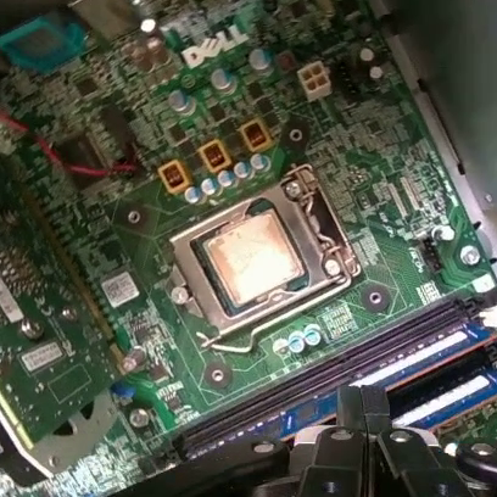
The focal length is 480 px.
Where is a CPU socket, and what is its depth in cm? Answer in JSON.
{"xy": [271, 256], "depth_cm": 19.7}
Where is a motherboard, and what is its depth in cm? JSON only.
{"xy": [215, 232], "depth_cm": 19.6}
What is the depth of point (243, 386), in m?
0.206
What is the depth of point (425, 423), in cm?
18.0
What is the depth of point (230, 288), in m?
0.198
